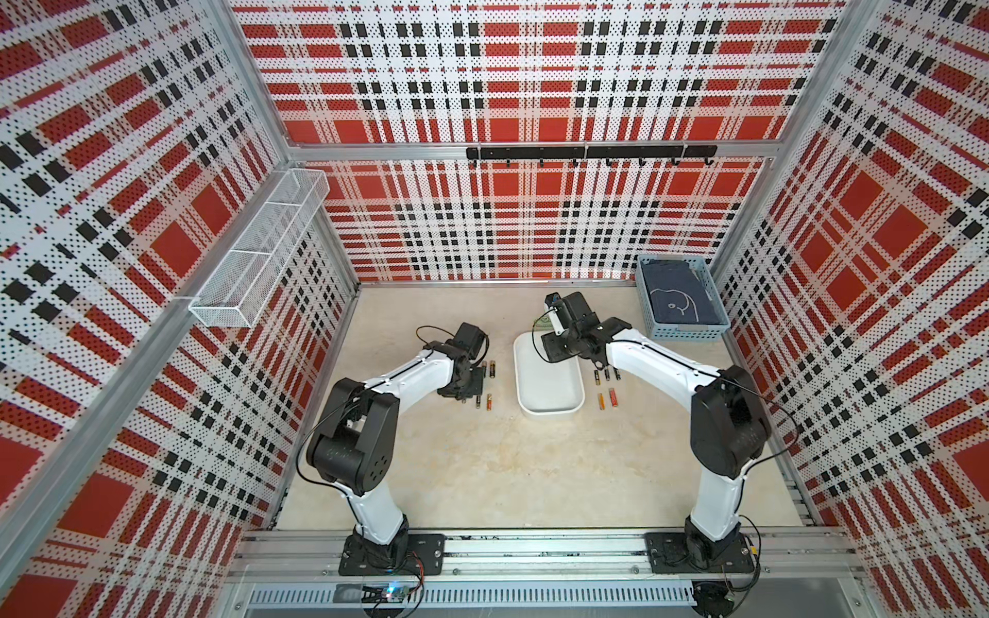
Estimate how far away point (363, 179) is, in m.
0.989
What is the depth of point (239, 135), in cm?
77.9
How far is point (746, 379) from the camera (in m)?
0.508
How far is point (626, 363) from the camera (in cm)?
62.7
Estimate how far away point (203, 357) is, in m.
0.682
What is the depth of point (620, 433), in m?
0.918
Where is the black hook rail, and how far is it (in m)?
(641, 152), 0.903 m
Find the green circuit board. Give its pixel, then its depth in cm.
(397, 593), 69.9 cm
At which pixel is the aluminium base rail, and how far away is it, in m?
(482, 572), 0.742 m
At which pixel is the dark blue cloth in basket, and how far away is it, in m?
(677, 292), 1.096 m
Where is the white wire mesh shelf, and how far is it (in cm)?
(233, 293), 69.7 cm
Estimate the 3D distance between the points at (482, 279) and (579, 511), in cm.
77.5
